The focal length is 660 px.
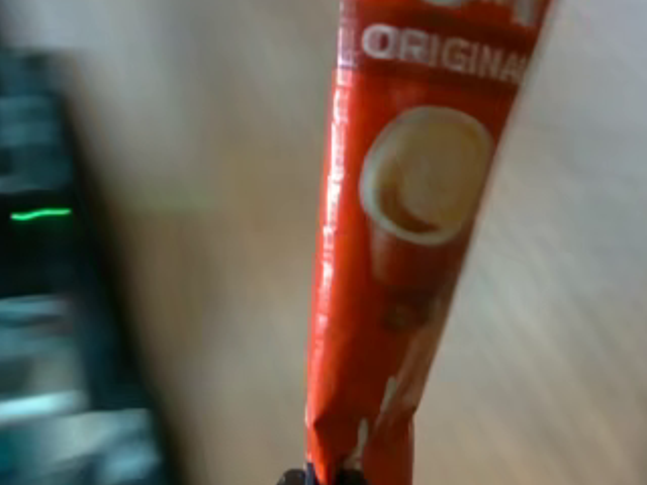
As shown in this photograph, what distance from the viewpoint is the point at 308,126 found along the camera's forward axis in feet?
0.712

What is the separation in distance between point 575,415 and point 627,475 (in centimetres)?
1.6

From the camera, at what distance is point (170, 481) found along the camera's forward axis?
12.07 inches

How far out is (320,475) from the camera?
0.091 meters

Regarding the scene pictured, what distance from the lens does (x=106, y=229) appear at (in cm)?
37.3

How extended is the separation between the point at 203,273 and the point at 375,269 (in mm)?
207

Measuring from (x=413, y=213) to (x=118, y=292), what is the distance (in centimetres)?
29.3

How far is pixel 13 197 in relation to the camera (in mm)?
360

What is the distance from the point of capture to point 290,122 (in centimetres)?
22.6

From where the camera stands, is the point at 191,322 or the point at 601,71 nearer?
the point at 601,71

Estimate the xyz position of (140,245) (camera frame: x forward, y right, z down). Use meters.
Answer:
(0.345, -0.096, 0.002)

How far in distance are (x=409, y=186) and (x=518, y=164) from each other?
7.4cm

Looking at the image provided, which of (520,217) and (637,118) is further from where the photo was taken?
(520,217)

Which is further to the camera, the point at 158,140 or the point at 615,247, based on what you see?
the point at 158,140

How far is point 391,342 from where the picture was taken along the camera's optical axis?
0.295 feet

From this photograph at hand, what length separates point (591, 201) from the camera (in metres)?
0.135

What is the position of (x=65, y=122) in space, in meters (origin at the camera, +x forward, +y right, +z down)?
(0.410, -0.161, -0.075)

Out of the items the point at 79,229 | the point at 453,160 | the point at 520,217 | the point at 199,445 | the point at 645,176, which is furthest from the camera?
the point at 79,229

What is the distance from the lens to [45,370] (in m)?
0.370

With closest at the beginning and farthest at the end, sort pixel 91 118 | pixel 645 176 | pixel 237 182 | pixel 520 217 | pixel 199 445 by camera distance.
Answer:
pixel 645 176 < pixel 520 217 < pixel 237 182 < pixel 199 445 < pixel 91 118

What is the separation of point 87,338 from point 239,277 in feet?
0.414

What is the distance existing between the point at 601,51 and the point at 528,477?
95mm

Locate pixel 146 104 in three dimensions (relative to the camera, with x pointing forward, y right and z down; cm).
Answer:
(33.1, -8.9, -6.9)
